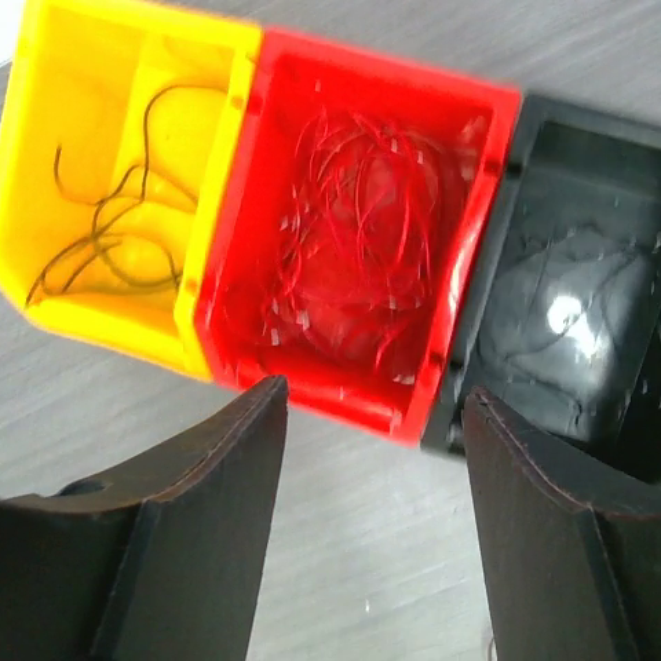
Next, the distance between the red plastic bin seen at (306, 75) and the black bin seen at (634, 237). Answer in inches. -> 7.7
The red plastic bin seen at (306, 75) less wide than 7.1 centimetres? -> no
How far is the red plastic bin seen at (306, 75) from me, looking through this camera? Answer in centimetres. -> 25.7
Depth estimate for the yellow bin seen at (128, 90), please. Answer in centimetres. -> 32.5
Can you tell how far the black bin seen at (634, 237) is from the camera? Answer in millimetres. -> 300
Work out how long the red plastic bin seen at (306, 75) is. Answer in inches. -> 6.9
